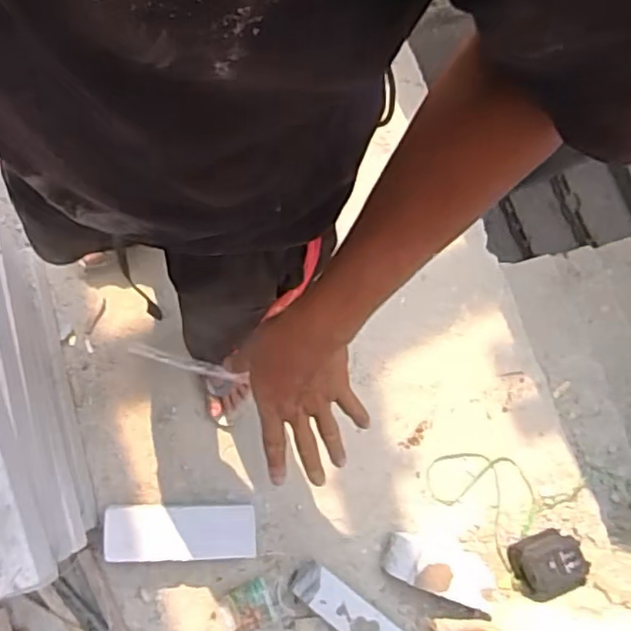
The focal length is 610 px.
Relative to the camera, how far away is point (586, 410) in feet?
5.607

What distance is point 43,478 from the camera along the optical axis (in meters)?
0.961

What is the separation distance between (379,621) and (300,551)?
0.200 m

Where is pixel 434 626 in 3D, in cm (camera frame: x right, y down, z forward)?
(23.4, 64.2, 130.2)

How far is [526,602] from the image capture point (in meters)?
1.302

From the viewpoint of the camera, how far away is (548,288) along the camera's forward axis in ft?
6.254

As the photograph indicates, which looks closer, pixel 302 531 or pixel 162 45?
pixel 162 45

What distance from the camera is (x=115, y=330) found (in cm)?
133.0

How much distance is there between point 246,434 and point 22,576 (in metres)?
0.596

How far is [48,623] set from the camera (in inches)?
44.24

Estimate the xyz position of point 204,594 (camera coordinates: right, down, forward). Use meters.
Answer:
(-0.237, 0.582, 1.247)

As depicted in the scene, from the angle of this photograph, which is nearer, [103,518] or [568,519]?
[103,518]

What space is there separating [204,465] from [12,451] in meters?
0.506

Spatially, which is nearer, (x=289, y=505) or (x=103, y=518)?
(x=103, y=518)

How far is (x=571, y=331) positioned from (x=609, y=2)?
64.78 inches

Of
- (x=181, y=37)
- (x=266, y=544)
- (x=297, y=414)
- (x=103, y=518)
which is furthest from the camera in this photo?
(x=266, y=544)

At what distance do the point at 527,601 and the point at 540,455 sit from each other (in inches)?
12.39

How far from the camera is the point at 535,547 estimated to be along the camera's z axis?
4.399ft

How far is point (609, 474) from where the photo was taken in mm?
1660

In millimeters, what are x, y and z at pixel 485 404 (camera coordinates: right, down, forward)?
(373, 203, 1456)

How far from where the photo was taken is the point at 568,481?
146.0 cm

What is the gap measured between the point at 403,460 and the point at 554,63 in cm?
112.9

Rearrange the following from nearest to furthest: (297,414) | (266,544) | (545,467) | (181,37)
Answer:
1. (181,37)
2. (297,414)
3. (266,544)
4. (545,467)
